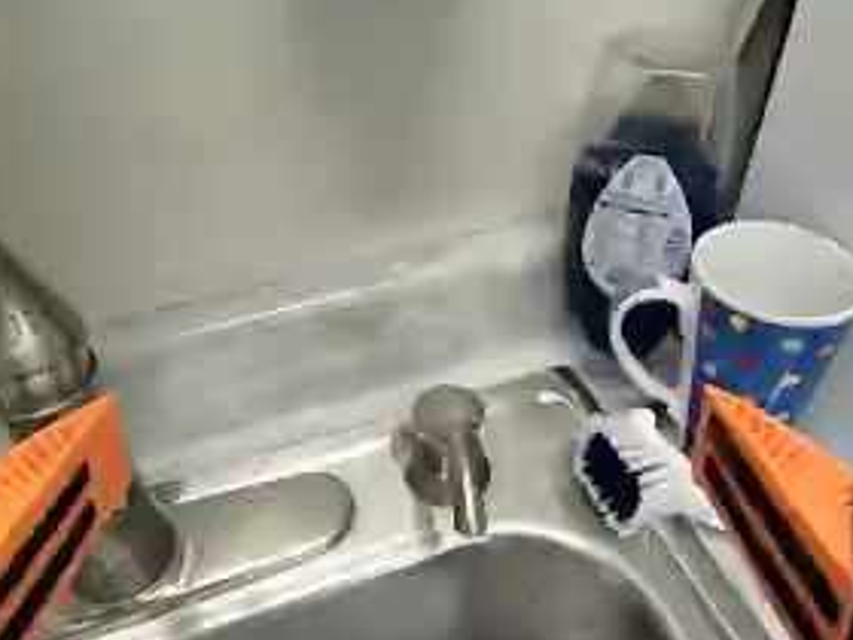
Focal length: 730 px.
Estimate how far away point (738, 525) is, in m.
0.159
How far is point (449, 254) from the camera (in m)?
0.493
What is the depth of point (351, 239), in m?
0.473
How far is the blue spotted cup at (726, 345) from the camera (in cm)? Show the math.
True size: about 13.6 cm
Edge pixels: (657, 402), (844, 250)
Size in the image = sqrt((844 - 657)^2 + (402 - 250)^2) = 241 px
Distance = focal length * true size / size in the image = 730 * 13.6 / 241 = 41.2 cm
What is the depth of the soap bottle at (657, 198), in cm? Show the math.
True size: about 8.5 cm
Edge pixels: (570, 189), (718, 205)
Size in the image = sqrt((718 - 570)^2 + (205 - 189)^2) = 149 px
Distance = focal length * true size / size in the image = 730 * 8.5 / 149 = 41.6 cm
